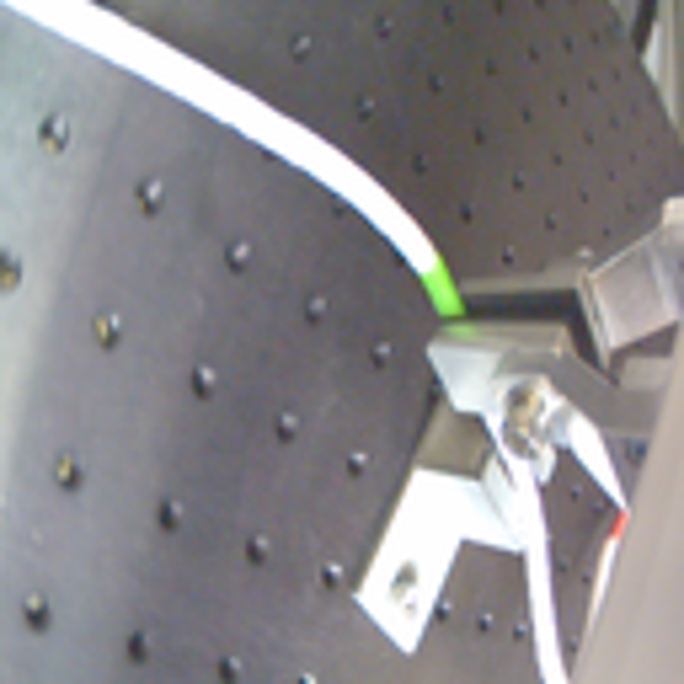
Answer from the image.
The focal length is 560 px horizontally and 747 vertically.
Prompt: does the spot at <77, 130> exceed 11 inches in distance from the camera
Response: no

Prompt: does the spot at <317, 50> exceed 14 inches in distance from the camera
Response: no

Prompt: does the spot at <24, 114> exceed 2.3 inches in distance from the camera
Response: yes

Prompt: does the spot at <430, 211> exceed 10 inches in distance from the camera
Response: no

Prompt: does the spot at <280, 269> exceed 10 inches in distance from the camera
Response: no

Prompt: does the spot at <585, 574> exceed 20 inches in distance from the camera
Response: no

